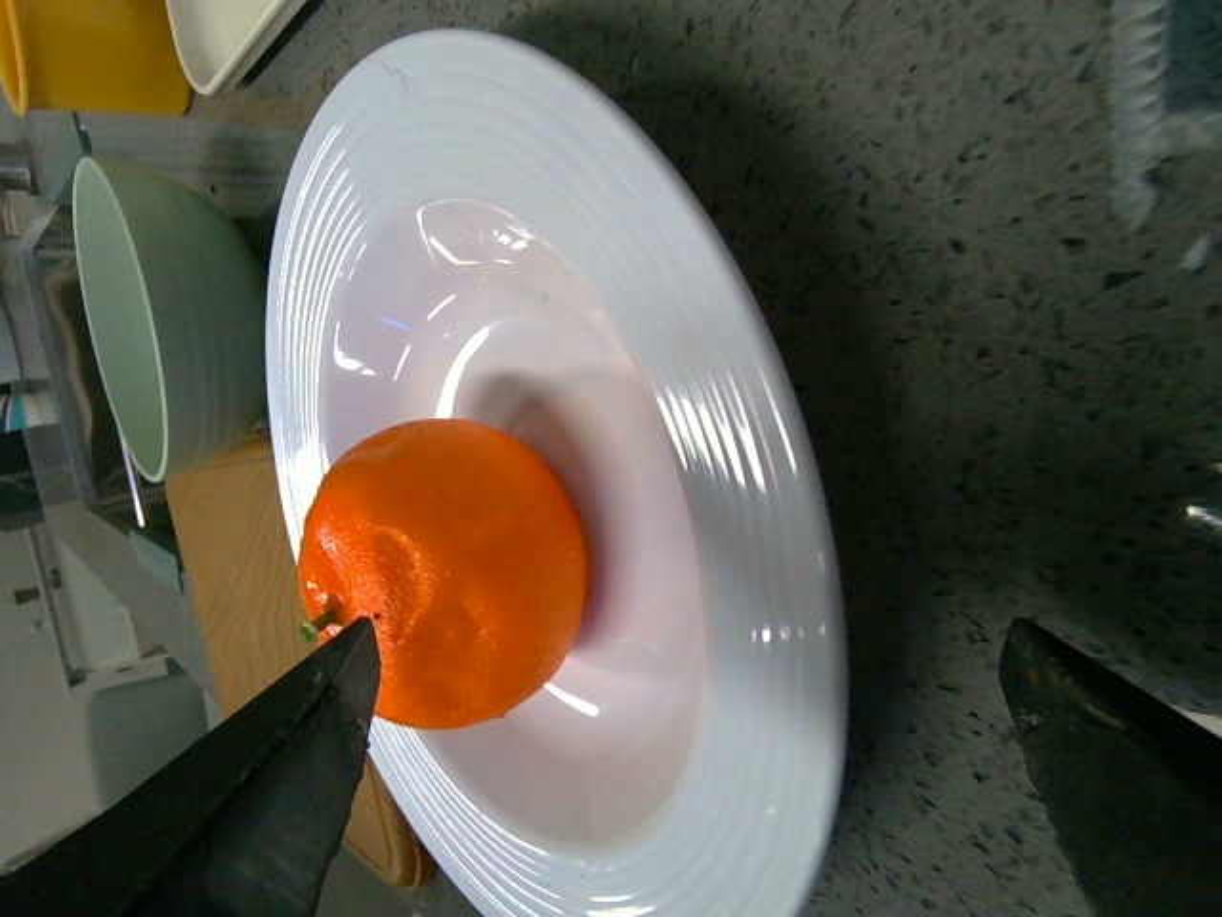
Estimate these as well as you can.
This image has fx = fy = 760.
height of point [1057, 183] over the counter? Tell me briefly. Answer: Its height is 0 mm.
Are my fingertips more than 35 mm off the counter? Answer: Yes
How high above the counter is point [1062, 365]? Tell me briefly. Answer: Its height is 0 mm.
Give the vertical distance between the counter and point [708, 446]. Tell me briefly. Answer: Its height is 32 mm.
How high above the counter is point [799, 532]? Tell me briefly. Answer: Its height is 33 mm.
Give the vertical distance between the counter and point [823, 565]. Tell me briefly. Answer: Its height is 33 mm.
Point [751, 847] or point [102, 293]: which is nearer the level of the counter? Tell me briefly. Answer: It's point [751, 847].
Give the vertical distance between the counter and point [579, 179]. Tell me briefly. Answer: Its height is 33 mm.
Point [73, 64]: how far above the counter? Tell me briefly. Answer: It's 47 mm up.
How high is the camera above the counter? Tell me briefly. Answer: The camera is at 117 mm.
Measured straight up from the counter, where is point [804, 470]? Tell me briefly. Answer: Its height is 33 mm.
